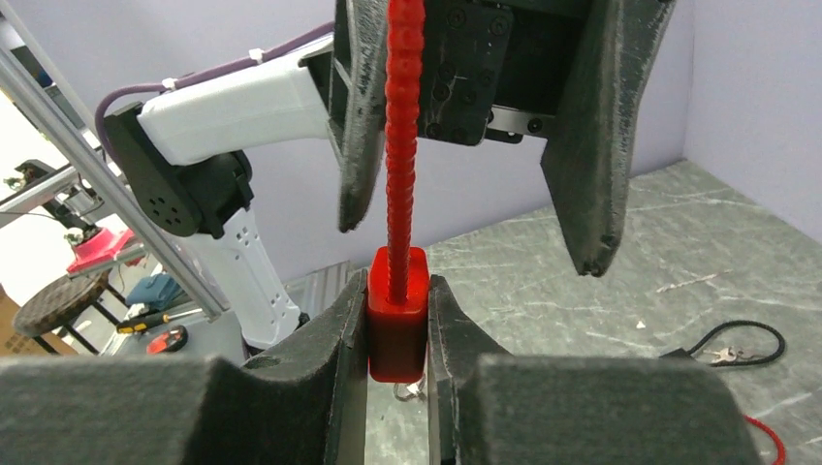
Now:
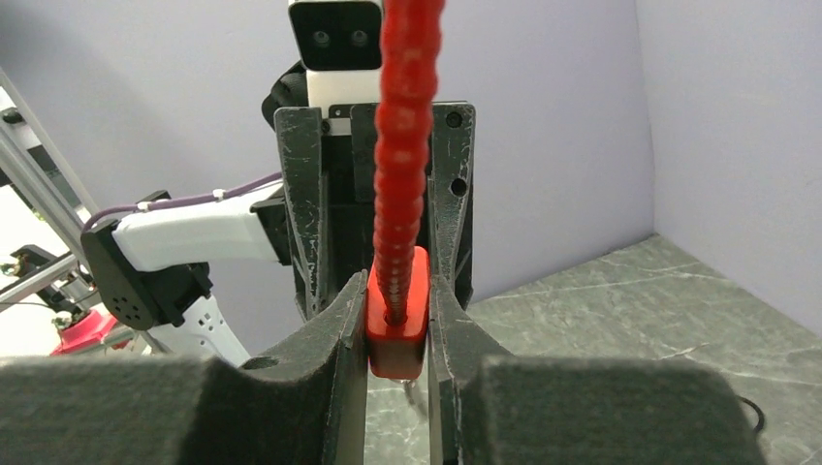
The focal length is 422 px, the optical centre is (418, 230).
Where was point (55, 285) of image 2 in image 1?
[59, 198]
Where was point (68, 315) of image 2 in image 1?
[79, 231]
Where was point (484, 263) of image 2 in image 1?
[498, 184]
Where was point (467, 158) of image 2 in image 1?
moved
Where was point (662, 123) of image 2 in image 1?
[709, 30]
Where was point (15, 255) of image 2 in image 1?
[19, 169]
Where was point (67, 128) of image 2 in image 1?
[47, 22]
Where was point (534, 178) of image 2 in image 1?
hidden
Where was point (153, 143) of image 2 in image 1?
[144, 43]
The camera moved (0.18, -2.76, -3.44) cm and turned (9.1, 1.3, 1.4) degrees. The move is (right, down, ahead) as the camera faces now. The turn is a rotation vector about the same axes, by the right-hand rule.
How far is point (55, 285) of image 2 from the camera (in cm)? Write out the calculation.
Match in image 1: (59, 198)
Lens distortion: small
Without the rotation = (59, 198) rotated by (-9.1, -1.3, -1.4) degrees = (41, 274)
Shift in x = 41 − 55 = -14 px
Pixels from centre = 41 − 418 = -377 px
Depth = (focal length × move right − pixels from centre × move ahead) / shift = (422 × 0.18 − (-377) × (-3.44)) / (-14) = (75.96 − 1296.88) / (-14) = -1220.92 / (-14) = 87.2 cm
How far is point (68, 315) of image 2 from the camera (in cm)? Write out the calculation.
Match in image 1: (79, 231)
Lens distortion: small
Without the rotation = (79, 231) rotated by (-9.1, -1.3, -1.4) degrees = (59, 308)
Shift in x = 59 − 68 = -9 px, too small to triangulate
Depth by eye ≈ 124.9 cm
